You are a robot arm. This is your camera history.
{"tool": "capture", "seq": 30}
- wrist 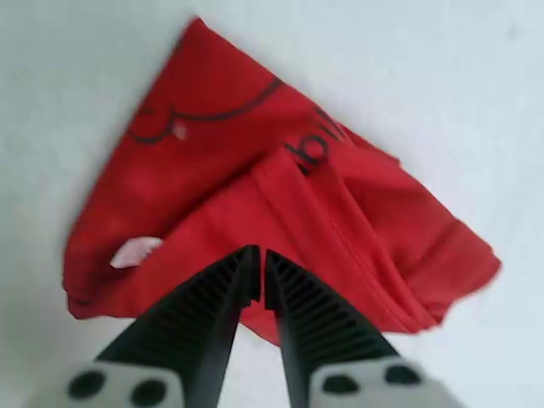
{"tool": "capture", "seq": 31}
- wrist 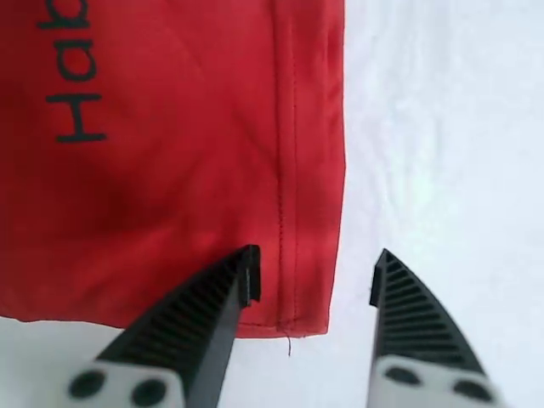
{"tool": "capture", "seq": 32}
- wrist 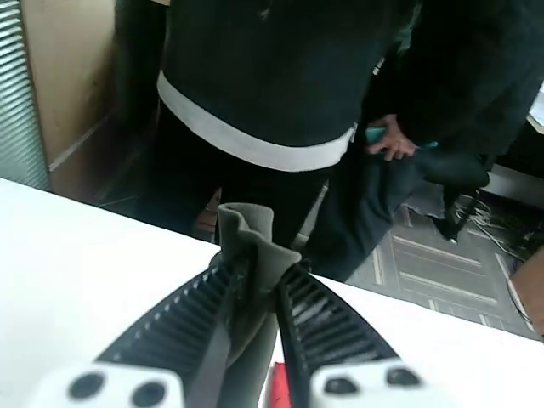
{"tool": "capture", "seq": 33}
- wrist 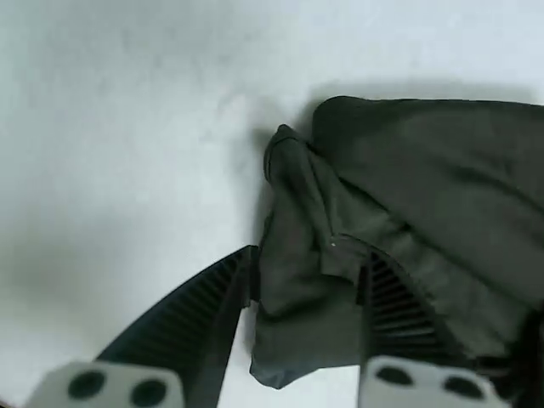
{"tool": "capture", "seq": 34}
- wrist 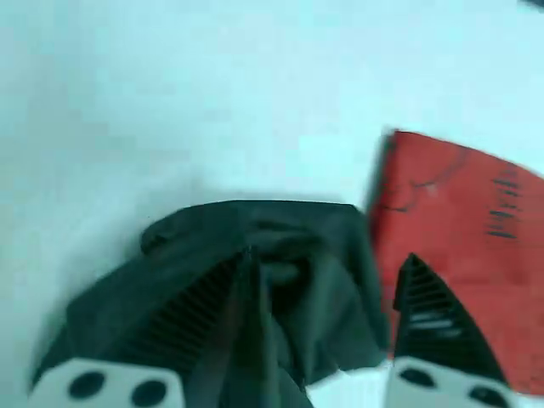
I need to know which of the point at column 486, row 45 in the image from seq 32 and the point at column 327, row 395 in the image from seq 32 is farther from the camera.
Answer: point at column 486, row 45 in the image from seq 32
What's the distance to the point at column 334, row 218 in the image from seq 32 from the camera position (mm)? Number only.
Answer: 1077
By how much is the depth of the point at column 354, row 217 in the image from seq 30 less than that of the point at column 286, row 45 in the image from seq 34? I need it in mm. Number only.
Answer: 92
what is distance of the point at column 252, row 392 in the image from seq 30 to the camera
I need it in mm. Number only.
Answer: 230
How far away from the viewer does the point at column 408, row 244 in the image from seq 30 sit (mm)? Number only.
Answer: 187
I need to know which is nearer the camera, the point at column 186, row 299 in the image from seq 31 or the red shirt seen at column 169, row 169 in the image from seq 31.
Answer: point at column 186, row 299 in the image from seq 31
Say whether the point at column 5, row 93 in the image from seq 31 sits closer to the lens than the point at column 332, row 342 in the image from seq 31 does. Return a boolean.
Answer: True
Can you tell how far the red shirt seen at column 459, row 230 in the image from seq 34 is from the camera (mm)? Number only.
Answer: 246
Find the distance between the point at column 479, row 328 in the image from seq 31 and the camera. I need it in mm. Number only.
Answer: 190
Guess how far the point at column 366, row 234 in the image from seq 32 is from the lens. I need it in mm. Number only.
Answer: 1050
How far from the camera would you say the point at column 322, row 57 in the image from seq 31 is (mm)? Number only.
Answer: 125
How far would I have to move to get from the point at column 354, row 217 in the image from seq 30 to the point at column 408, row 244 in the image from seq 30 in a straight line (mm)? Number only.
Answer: 32
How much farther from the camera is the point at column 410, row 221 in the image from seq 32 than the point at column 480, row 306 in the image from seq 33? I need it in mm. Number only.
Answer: 1646
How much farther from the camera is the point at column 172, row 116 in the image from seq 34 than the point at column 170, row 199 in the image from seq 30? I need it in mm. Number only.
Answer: 64
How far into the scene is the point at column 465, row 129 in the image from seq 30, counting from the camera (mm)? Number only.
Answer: 197
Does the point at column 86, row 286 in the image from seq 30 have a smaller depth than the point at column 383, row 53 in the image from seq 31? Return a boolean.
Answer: False
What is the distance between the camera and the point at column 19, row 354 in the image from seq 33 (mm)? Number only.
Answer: 237
